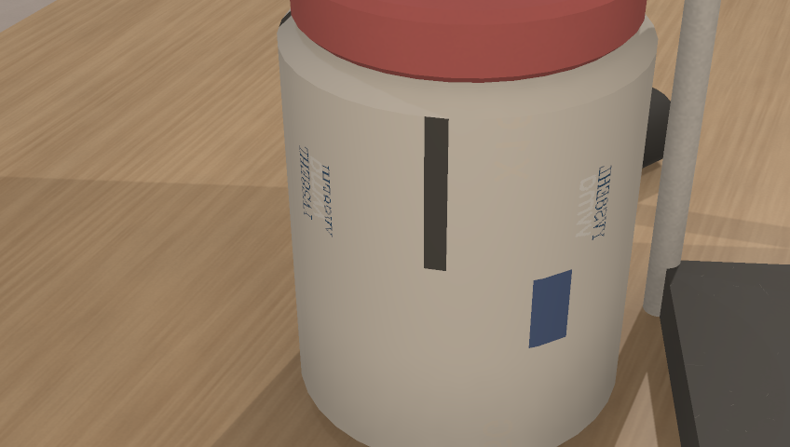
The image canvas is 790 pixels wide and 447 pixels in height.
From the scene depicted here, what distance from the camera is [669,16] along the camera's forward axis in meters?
0.504

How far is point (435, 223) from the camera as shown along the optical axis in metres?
0.236

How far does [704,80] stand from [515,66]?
88 millimetres

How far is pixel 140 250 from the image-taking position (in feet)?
1.180

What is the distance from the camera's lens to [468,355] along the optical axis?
10.00 inches

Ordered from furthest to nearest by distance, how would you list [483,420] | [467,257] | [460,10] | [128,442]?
[128,442] > [483,420] > [467,257] > [460,10]

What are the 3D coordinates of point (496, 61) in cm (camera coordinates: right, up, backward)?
(1.9, 3.1, -21.9)

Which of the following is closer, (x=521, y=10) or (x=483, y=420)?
(x=521, y=10)

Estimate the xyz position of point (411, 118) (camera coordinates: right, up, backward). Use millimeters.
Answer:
(3, 20, -223)

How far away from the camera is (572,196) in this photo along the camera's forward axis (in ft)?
0.779

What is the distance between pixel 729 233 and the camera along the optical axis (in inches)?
14.32

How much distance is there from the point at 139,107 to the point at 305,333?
187mm

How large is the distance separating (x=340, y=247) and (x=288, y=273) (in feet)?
0.328

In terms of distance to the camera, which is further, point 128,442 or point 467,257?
point 128,442

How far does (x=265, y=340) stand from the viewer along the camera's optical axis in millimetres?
322

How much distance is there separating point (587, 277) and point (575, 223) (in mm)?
17

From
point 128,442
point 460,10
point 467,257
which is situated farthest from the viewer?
point 128,442

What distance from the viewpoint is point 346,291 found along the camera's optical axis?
0.257 metres

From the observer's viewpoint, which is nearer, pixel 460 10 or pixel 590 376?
pixel 460 10

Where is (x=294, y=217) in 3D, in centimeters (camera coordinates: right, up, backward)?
(-2.3, 0.1, -26.7)

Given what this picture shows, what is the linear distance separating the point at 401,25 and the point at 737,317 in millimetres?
136

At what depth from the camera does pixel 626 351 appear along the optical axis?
0.316 m

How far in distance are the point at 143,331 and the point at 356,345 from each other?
0.290 feet
